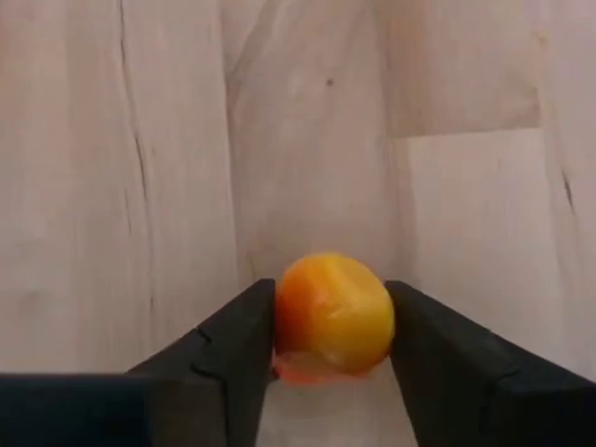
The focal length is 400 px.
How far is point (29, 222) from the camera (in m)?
0.113
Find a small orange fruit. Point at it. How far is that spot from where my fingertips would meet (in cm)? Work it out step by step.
Where the fingertips would meet: at (339, 294), depth ~ 10.9 cm
Small orange fruit: at (334, 312), depth ~ 8.8 cm
Ahead = object depth - fingertip depth = 8.8 - 10.9 = -2.1 cm
Right of the fingertips ~ -0.3 cm
Down from the fingertips ~ 0.1 cm
Distance = sqrt(ahead**2 + right**2 + down**2) = sqrt((-2.1)**2 + (-0.3)**2 + 0.1**2) = 2.1 cm
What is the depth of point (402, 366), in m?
0.091
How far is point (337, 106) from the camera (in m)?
0.115
